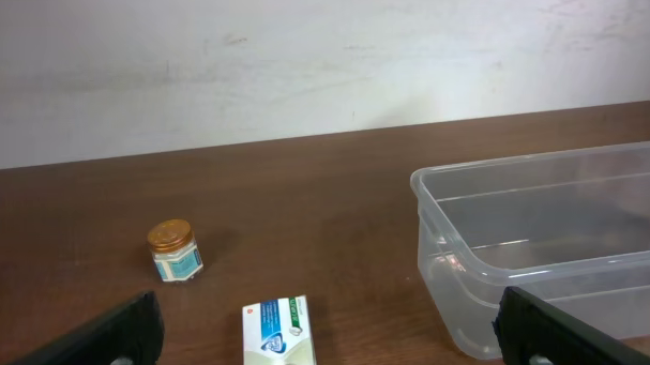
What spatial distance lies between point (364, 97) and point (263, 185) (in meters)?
0.255

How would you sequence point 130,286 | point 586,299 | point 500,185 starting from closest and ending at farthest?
point 586,299 < point 500,185 < point 130,286

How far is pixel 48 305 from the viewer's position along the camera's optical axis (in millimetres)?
327

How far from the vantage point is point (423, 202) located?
26.0cm

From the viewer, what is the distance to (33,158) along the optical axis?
59.9cm

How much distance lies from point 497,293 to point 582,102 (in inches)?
25.99

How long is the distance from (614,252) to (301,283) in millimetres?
304

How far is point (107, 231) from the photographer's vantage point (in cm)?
42.3

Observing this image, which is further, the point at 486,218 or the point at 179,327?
the point at 486,218

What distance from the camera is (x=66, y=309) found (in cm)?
32.1

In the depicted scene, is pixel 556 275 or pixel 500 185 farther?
pixel 500 185

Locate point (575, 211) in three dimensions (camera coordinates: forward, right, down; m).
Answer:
(0.337, 0.250, 0.029)

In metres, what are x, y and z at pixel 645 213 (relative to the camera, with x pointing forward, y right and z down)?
(0.344, 0.328, 0.032)

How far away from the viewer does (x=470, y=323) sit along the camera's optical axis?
0.786ft

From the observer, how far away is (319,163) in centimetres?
53.9

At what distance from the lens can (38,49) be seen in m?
0.525

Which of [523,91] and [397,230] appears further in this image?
[523,91]

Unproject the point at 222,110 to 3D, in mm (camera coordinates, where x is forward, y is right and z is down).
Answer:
(600, -176, -123)

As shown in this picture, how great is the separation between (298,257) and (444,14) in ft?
1.549

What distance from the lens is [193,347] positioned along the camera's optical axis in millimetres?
277

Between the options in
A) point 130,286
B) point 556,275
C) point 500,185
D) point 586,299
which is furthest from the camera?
point 130,286

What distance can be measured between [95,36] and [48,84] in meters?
0.111

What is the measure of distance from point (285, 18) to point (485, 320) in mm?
501
